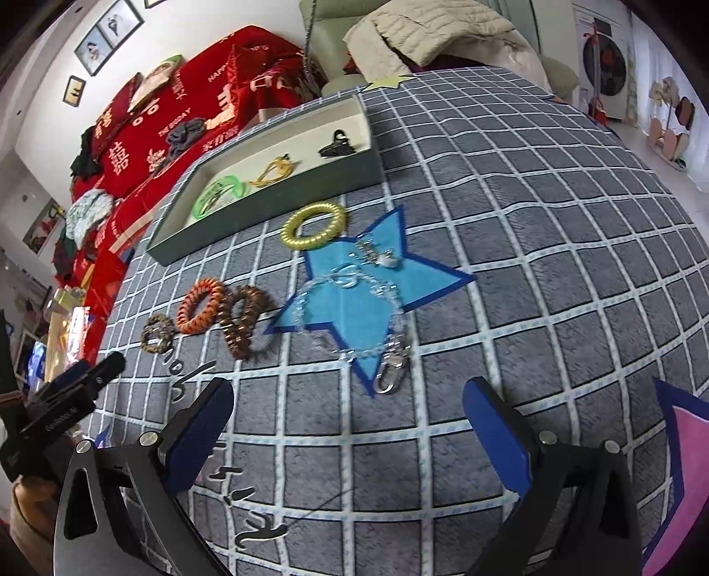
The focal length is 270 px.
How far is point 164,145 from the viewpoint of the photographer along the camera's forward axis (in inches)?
51.58

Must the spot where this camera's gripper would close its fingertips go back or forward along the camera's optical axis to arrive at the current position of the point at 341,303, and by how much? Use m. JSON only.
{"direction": "forward", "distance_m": 0.044}

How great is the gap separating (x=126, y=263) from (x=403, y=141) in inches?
28.12

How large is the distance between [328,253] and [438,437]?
0.473 ft

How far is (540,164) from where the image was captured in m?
0.177

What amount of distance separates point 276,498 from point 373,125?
388 mm

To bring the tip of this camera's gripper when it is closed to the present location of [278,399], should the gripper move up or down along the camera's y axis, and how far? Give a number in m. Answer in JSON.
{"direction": "down", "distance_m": 0.021}

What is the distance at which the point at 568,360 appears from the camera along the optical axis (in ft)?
0.345

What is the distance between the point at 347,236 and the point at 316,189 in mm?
62

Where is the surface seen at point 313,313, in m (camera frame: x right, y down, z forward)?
(-0.022, 0.007, 0.176)

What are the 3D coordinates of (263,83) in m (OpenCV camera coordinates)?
(-0.307, -0.814, 0.731)

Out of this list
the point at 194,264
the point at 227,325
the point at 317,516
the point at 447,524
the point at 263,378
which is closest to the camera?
the point at 447,524

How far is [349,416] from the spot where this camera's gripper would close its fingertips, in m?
0.024

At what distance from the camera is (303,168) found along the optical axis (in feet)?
0.920

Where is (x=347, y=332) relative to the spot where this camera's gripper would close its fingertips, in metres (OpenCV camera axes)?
(-0.001, -0.019, 0.031)

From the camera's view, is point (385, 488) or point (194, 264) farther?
point (194, 264)

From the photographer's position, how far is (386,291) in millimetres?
165

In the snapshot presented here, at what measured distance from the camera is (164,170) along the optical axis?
3.579 feet

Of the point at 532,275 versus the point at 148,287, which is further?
the point at 148,287

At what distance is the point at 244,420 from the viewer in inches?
6.00

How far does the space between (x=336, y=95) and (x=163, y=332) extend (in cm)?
51.4

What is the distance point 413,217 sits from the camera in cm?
19.0

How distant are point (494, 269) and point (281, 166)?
258mm

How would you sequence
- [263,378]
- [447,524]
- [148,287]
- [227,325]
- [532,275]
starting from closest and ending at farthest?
[447,524] → [532,275] → [263,378] → [227,325] → [148,287]

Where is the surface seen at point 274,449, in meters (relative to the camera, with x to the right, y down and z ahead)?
(-0.042, 0.084, 0.137)

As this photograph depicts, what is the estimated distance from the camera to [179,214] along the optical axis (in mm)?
333

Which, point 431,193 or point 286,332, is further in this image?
point 431,193
